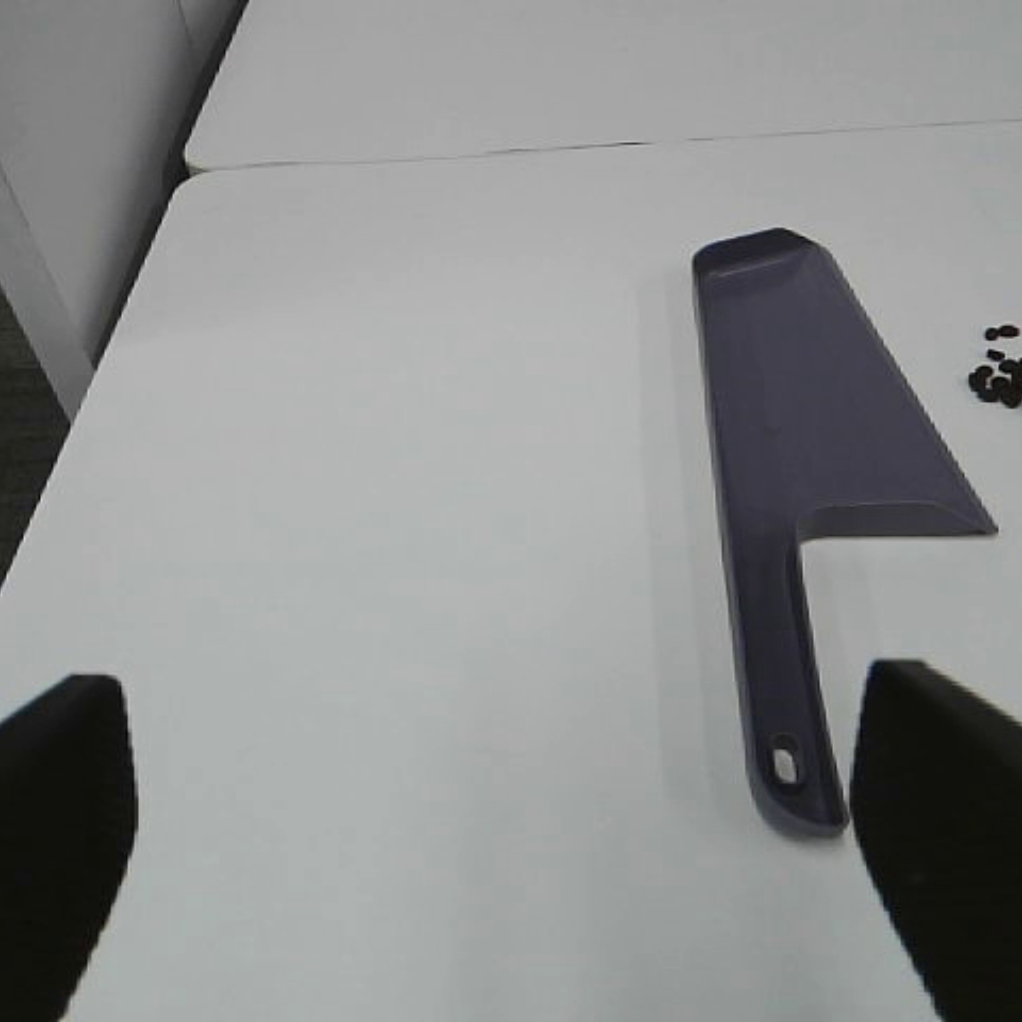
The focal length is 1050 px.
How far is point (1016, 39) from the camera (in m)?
0.715
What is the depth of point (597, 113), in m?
0.687
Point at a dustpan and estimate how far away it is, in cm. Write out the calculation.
Location: (822, 471)
Endpoints: (723, 542), (983, 511)
Span in pixels = sqrt((983 - 723)**2 + (542 - 511)**2) = 262 px
Actual span ~ 11.2 cm
Distance from the camera = focal length * actual span / span in pixels = 1050 * 11.2 / 262 = 44.9 cm
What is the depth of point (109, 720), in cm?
10.6
